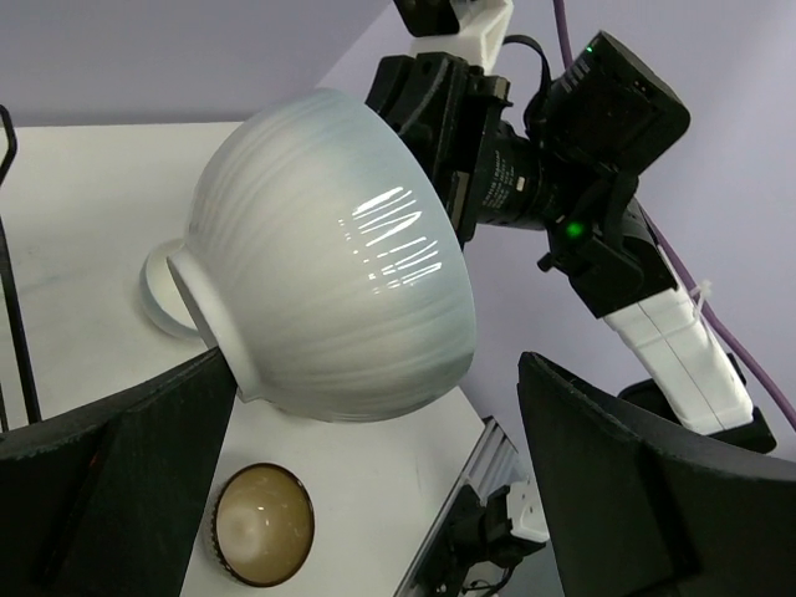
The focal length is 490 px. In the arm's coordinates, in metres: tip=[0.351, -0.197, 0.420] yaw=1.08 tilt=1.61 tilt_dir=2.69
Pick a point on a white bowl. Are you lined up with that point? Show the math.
White bowl: pixel (319, 264)
Going straight down, the gripper lands at: (376, 359)
Error right in the image ≈ -0.036 m
Error up in the image ≈ 0.002 m
Image right, in the arm's axes = (cos(yaw), sin(yaw)) = (cos(1.08), sin(1.08)) = (0.471, 0.882)
Image up, in the arm's axes = (-sin(yaw), cos(yaw)) = (-0.882, 0.471)
Move = error right * image right + error up * image up = -0.036 * (0.471, 0.882) + 0.002 * (-0.882, 0.471) = (-0.019, -0.031) m
Target = tip + move = (0.351, -0.197) + (-0.019, -0.031) = (0.332, -0.228) m
Length of the move = sqrt((-0.019)^2 + (-0.031)^2) = 0.036 m
Lined up (within 0.02 m)? 0.036 >= 0.02, so no
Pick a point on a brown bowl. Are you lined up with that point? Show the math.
Brown bowl: pixel (264, 515)
Going straight down, the gripper lands at: (376, 359)
Error right in the image ≈ 0.185 m, after correcting for the viewing angle (in raw pixels, the point is left of the landing spot)
Error up in the image ≈ 0.093 m, after correcting for the viewing angle (in raw pixels, the point is below the landing spot)
Image right, in the arm's axes = (cos(yaw), sin(yaw)) = (cos(1.08), sin(1.08)) = (0.471, 0.882)
Image up, in the arm's axes = (-sin(yaw), cos(yaw)) = (-0.882, 0.471)
Move = error right * image right + error up * image up = 0.185 * (0.471, 0.882) + 0.093 * (-0.882, 0.471) = (0.005, 0.207) m
Target = tip + move = (0.351, -0.197) + (0.005, 0.207) = (0.356, 0.010) m
Length of the move = sqrt(0.005^2 + 0.207^2) = 0.207 m
Lined up (within 0.02 m)? 0.207 >= 0.02, so no
